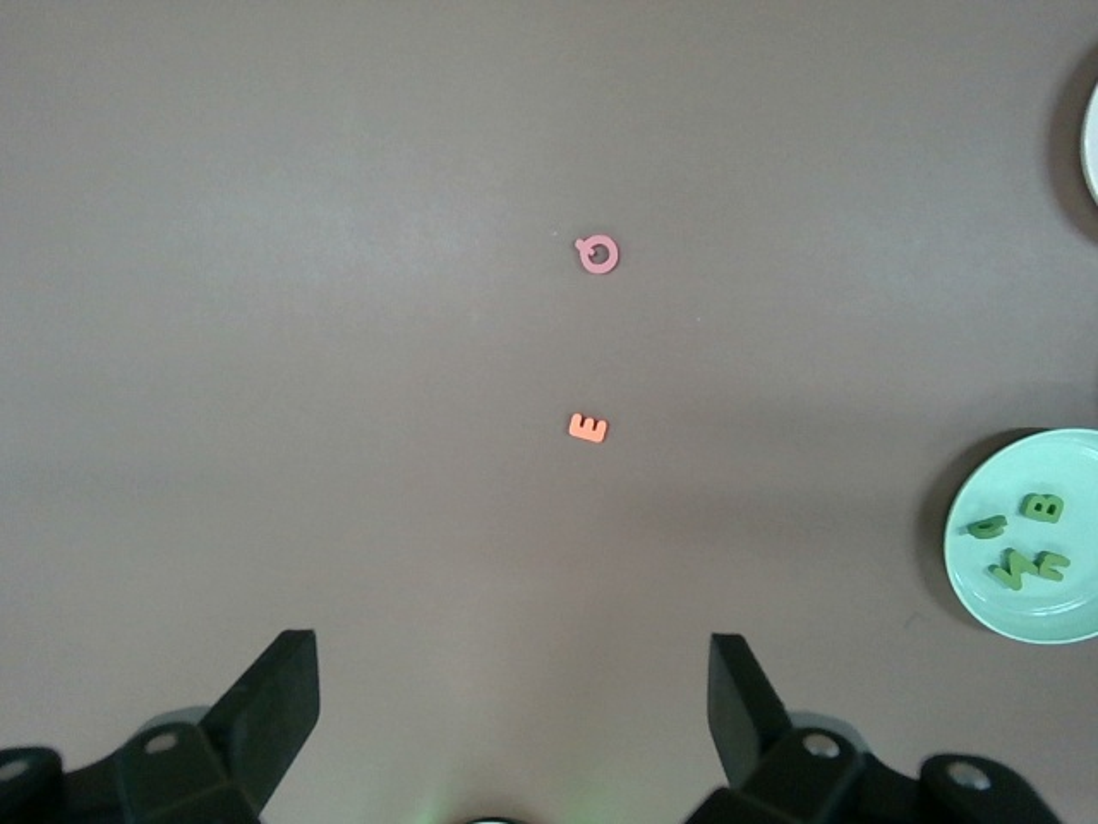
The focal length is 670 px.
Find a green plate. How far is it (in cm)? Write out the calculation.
Pixel: (1054, 462)
Opposite edges: (1020, 442), (1020, 639)
Size in pixels = 639 − 442 = 197 px
Physical size ≈ 18.1 cm
Distance = focal length × physical size ÷ size in pixels = 670 × 18.1 ÷ 197 = 61.6 cm
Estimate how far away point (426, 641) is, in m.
0.651
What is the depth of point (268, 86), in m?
0.573
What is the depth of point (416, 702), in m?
0.663
